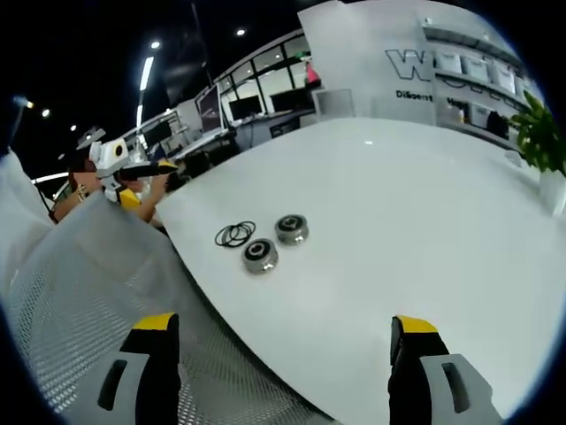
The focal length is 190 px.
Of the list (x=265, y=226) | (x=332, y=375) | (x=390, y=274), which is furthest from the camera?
(x=265, y=226)

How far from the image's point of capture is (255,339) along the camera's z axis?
0.481 feet

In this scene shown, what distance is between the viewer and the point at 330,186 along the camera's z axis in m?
0.331

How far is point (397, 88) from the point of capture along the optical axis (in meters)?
1.584

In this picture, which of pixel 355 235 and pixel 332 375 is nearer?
pixel 332 375

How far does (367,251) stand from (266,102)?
4.361 meters

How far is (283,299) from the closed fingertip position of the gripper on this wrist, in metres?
0.052

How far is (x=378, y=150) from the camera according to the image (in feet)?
1.444

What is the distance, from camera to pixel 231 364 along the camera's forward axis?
0.437ft

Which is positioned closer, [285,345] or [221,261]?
[285,345]

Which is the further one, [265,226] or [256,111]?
[256,111]

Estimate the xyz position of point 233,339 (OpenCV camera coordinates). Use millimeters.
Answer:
(-53, 116, 161)

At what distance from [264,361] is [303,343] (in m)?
0.037

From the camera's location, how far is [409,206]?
23.5 cm

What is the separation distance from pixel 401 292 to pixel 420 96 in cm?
269.0

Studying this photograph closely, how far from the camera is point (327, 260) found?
201 mm

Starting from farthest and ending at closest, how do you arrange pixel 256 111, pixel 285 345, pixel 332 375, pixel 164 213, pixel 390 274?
1. pixel 256 111
2. pixel 164 213
3. pixel 390 274
4. pixel 285 345
5. pixel 332 375

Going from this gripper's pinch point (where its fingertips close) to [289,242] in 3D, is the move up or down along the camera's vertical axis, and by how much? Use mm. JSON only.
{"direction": "up", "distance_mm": 41}

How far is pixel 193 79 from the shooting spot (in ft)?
1.731

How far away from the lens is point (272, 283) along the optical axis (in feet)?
0.638

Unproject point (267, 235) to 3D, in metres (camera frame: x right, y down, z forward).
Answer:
(-0.025, 0.013, 0.262)

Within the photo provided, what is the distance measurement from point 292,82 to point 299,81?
16.8 centimetres

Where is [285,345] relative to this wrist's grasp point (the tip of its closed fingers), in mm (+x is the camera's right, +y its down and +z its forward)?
(-4, 41, 12)

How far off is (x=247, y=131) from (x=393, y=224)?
2476 millimetres

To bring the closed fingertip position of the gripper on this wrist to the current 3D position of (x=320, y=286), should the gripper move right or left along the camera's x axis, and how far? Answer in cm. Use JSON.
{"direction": "right", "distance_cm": 3.1}

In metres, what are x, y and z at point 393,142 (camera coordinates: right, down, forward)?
(0.346, -0.263, 0.478)

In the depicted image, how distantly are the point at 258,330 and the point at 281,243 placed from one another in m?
0.118
